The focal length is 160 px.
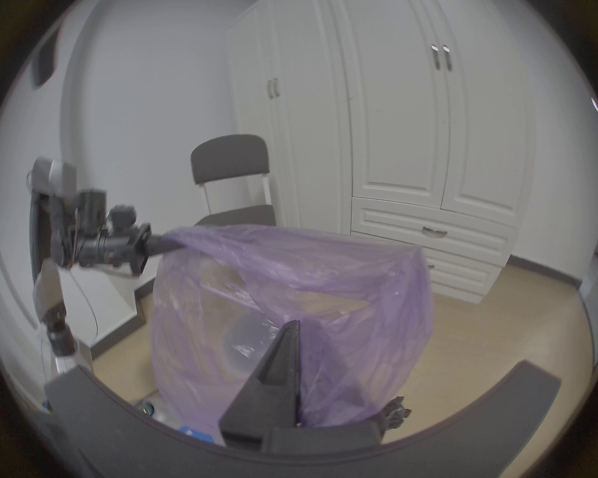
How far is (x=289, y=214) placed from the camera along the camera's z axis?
1049 millimetres

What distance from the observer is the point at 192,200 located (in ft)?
3.376

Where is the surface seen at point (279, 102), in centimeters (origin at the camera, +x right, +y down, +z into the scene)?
(-10.5, -73.2, 69.9)

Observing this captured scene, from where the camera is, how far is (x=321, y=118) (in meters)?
0.639

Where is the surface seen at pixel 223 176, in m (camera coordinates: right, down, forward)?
(-0.365, -0.304, 0.709)

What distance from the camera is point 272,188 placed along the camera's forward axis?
102.6 centimetres

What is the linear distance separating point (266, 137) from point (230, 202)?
0.661 meters

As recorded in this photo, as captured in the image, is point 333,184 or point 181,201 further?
point 181,201

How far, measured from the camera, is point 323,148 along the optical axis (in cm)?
71.1

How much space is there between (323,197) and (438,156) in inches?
22.28

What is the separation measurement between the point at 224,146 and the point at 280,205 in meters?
0.507

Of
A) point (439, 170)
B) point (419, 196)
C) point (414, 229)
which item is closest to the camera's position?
point (439, 170)

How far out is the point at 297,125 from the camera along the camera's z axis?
0.718 metres

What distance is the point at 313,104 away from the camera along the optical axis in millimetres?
621

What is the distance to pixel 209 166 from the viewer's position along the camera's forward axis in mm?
674

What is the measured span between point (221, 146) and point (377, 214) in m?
0.804

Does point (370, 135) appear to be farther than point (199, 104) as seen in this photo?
No

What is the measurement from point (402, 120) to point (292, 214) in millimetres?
778

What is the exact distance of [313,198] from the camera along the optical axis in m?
0.886

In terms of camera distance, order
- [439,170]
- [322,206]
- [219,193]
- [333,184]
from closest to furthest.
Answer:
[439,170]
[333,184]
[322,206]
[219,193]

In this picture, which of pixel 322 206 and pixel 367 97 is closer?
pixel 367 97

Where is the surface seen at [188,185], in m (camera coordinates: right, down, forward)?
(-0.782, -0.381, 0.976)

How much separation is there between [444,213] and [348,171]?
0.455 m
